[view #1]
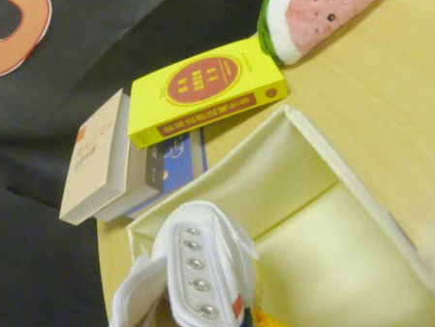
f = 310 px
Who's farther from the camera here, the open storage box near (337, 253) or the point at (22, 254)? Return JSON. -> {"result": "point at (22, 254)"}
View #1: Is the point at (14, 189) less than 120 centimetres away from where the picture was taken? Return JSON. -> {"result": true}
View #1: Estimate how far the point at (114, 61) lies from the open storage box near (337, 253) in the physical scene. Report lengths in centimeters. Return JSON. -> {"result_cm": 67.0}
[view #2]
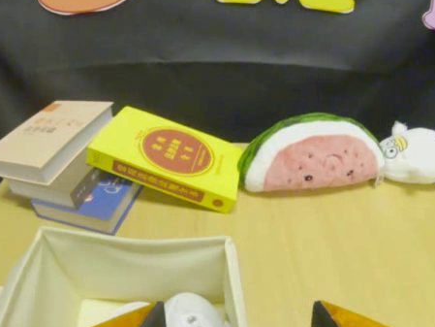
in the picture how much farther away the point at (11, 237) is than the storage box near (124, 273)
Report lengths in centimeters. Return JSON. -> {"result_cm": 15.5}
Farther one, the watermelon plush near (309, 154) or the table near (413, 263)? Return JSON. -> {"result": "watermelon plush"}
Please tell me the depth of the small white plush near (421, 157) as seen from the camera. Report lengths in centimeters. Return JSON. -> {"result_cm": 55.3}
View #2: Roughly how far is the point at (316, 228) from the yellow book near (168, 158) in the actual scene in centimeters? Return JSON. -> {"result_cm": 28.4}
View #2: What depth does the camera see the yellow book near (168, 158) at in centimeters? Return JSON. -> {"result_cm": 52.3}
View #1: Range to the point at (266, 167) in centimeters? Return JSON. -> {"result_cm": 25.5}
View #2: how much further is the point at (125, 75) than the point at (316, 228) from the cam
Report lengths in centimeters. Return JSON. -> {"result_cm": 22.7}
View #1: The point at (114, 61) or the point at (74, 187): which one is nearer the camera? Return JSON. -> {"result": "point at (74, 187)"}
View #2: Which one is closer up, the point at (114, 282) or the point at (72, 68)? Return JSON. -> {"result": "point at (114, 282)"}
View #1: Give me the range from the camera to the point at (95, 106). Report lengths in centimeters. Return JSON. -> {"result_cm": 75.1}
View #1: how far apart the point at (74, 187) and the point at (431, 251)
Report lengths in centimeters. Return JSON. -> {"result_cm": 55.6}
